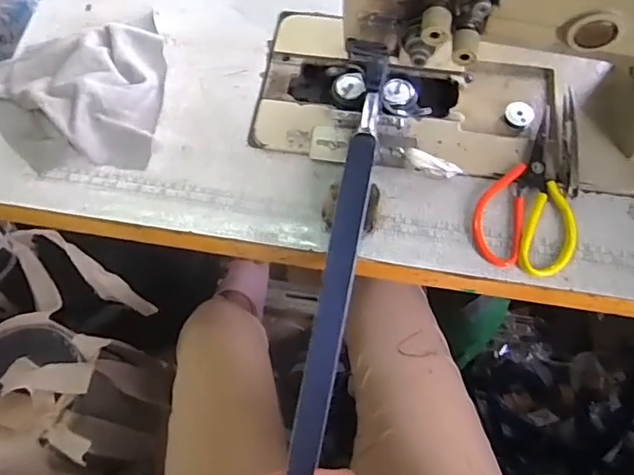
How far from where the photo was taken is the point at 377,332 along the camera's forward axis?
614 mm

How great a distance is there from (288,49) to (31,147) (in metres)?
0.29

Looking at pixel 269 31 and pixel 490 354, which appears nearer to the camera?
pixel 269 31

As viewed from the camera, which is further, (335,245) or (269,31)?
(269,31)

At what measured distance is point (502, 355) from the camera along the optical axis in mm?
1081

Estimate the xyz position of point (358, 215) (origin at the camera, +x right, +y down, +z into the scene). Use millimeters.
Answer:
(37, -20, 461)

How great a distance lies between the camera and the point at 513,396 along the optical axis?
102.7 cm

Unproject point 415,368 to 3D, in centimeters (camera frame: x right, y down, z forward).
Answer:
(11.0, 14.5, 58.8)

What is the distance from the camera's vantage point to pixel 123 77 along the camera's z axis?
539 mm

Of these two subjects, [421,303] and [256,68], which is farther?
[421,303]

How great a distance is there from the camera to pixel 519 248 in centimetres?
47.7

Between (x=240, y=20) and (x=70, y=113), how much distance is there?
213mm

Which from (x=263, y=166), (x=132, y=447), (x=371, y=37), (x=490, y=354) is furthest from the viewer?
(x=490, y=354)

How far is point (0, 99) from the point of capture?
1.803 ft

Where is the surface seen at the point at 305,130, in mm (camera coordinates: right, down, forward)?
(-11, -111, 535)

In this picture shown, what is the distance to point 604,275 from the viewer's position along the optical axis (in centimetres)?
46.7

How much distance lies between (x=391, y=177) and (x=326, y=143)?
0.07 m

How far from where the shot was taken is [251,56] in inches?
22.61

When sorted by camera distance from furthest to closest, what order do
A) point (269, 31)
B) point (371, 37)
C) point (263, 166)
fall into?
point (269, 31), point (263, 166), point (371, 37)

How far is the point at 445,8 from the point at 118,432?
2.720 ft

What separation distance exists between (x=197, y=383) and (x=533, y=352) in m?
0.74

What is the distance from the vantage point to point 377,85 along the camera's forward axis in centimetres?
54.2

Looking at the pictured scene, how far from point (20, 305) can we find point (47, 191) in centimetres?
59.1
